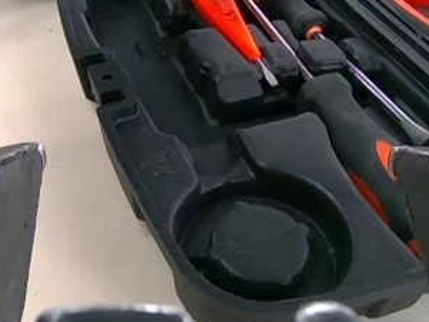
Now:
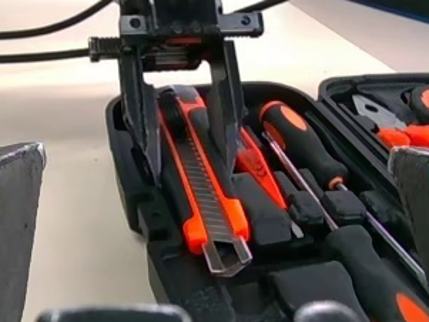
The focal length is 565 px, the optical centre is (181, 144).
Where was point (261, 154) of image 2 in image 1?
[229, 7]
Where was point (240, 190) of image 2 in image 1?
[204, 45]
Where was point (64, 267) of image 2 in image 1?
[14, 142]
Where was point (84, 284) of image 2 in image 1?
hidden
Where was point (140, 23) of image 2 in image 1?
moved
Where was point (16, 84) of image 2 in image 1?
out of view
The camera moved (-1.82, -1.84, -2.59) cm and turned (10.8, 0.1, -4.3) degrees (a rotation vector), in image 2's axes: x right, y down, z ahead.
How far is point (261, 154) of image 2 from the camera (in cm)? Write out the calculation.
Match in image 1: (229, 7)
Lens distortion: small
With the camera's turn undone = (229, 7) rotated by (-10.8, -0.1, 4.3) degrees = (233, 120)
Shift in y = 120 − 154 = -34 px
Pixels from centre = 120 − 144 = -24 px
Depth = (focal length × move down − pixels from centre × move ahead) / shift = (565 × (-1.84) − (-24) × (-2.59)) / (-34) = (-1039.6 − 62.16) / (-34) = -1101.76 / (-34) = 32.4 cm
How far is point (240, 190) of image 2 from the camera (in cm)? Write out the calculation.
Match in image 1: (204, 45)
Lens distortion: small
With the camera's turn undone = (204, 45) rotated by (-10.8, -0.1, 4.3) degrees = (206, 154)
Shift in y = 154 − 190 = -36 px
Pixels from centre = 154 − 144 = 10 px
Depth = (focal length × move down − pixels from centre × move ahead) / shift = (565 × (-1.84) − 10 × (-2.59)) / (-36) = (-1039.6 − (-25.9)) / (-36) = -1013.7 / (-36) = 28.2 cm
